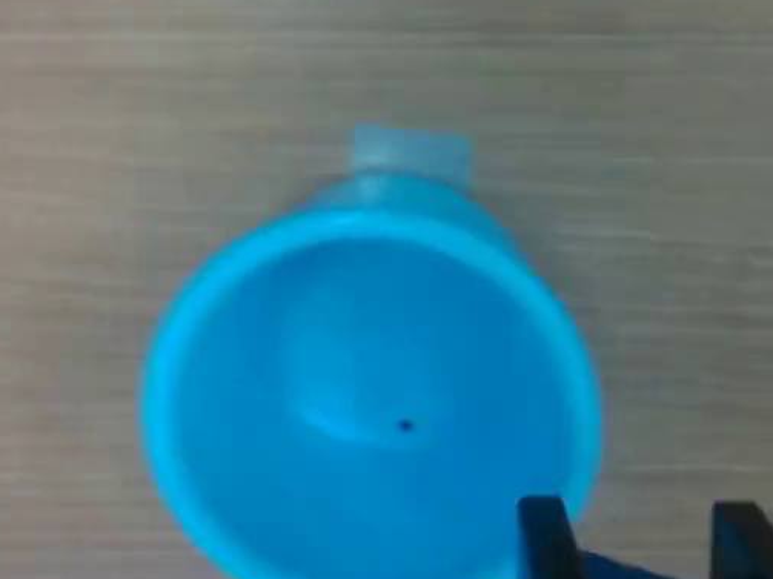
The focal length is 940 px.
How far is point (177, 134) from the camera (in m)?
0.263
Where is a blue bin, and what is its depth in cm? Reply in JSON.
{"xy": [369, 380], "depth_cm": 27.6}
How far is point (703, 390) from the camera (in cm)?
28.2
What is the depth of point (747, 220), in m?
0.268
